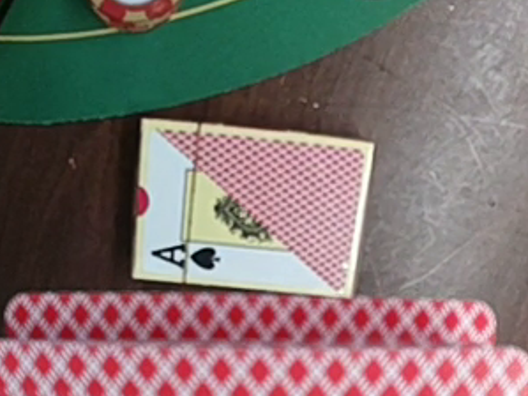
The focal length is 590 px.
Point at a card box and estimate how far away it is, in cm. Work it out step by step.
Location: (253, 207)
Endpoints: (137, 199), (362, 219)
Size in pixels = sqrt((362 - 137)**2 + (219 - 199)**2) = 226 px
Real size ~ 8.9 cm
Depth = focal length * real size / size in pixels = 590 * 8.9 / 226 = 23.2 cm
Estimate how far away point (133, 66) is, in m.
0.231
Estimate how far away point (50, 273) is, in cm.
26.3
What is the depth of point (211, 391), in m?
0.059
